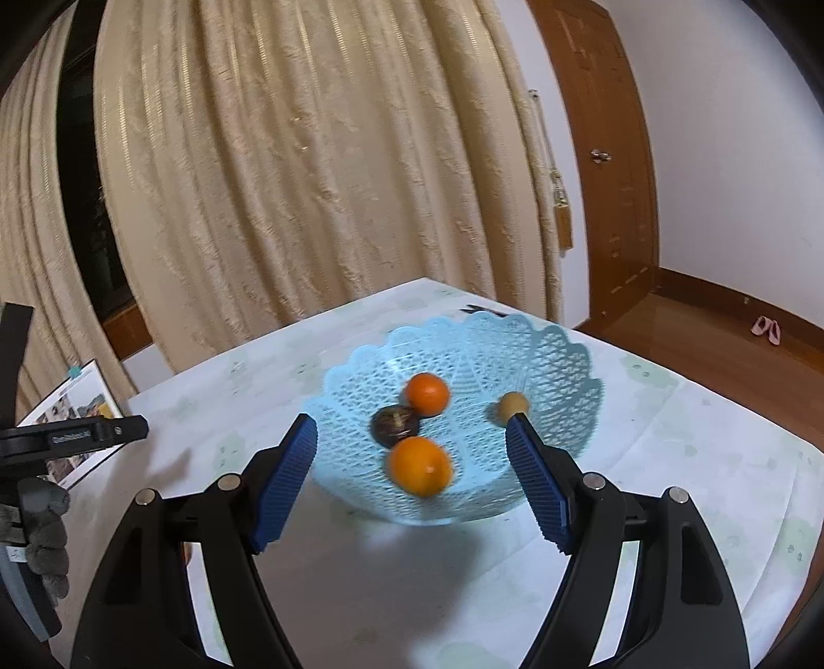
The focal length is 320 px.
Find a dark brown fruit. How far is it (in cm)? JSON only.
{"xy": [393, 423], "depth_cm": 23.0}
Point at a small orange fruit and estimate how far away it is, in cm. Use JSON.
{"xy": [418, 465], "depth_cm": 18.2}
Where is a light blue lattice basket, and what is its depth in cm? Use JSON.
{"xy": [487, 356], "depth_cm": 28.5}
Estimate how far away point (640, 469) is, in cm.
15.5
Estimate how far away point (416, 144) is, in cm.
68.7
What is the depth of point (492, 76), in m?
0.654
